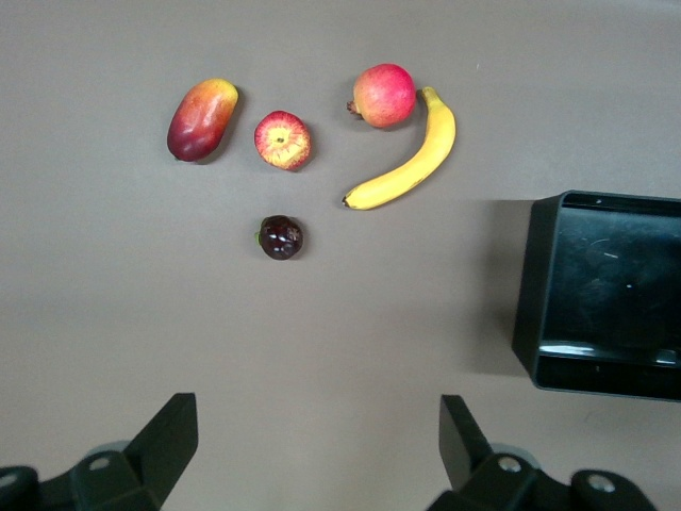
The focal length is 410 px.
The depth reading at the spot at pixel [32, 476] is 99 mm.
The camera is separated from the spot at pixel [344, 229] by 590 mm.
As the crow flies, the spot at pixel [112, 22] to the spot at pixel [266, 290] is 430 mm.
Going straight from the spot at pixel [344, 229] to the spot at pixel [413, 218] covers 99 mm.
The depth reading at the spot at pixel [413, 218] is 582 mm.
